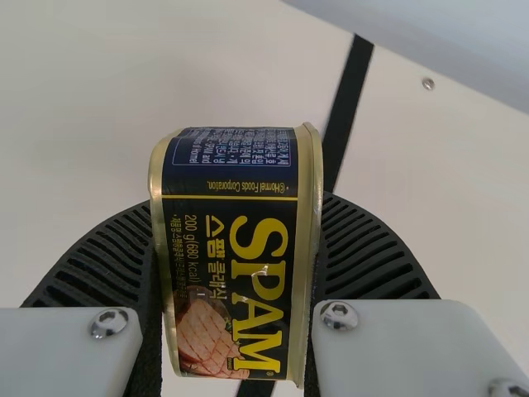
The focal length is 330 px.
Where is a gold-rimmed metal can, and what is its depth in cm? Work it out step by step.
Location: (231, 273)
Endpoints: (158, 255), (314, 255)
Span in pixels = 314 − 158 = 156 px
Actual span ≈ 4.4 cm
Distance = focal length × actual span ÷ span in pixels = 330 × 4.4 ÷ 156 = 9.3 cm
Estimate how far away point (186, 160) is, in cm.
8.9
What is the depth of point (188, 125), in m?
0.269
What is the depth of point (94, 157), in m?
0.247
